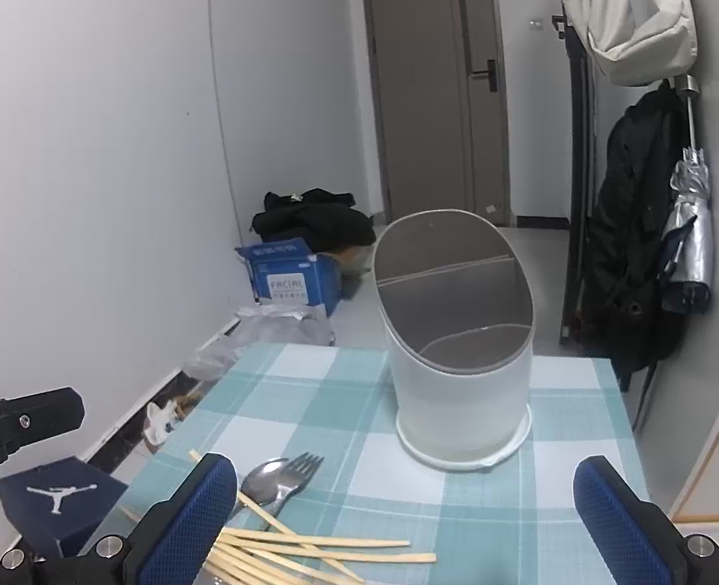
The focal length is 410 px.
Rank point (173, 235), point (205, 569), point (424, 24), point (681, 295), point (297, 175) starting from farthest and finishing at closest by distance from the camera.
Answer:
1. point (424, 24)
2. point (297, 175)
3. point (173, 235)
4. point (681, 295)
5. point (205, 569)

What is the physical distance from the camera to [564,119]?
2055 mm

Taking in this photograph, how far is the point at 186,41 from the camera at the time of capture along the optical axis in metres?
1.091

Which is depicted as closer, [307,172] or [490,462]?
[490,462]

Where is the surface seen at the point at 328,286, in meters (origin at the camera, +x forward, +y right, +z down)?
(1.533, -0.118, -0.023)

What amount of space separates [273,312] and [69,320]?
694mm

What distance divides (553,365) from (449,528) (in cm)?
22.4

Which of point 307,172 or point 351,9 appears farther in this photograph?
point 351,9

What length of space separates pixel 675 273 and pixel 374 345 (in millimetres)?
999

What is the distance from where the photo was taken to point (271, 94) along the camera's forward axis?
5.226 ft

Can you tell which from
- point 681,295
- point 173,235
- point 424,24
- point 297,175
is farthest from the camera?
point 424,24

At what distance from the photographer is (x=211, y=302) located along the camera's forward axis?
1.327 m

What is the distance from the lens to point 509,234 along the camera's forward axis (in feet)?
7.512

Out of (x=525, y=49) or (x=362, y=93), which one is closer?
(x=525, y=49)

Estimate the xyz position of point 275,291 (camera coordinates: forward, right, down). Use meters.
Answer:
(1.529, -0.320, -0.006)

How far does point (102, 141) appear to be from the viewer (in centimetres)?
88.1

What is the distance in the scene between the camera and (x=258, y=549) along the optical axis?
0.788 ft

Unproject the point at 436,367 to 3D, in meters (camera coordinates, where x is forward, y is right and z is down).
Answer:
(0.246, 0.048, 0.046)

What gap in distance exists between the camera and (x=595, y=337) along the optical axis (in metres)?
0.562

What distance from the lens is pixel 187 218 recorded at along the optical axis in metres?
1.212

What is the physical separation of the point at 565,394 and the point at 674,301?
0.807 ft

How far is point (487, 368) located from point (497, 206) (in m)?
2.438

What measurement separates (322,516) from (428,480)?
0.087 metres
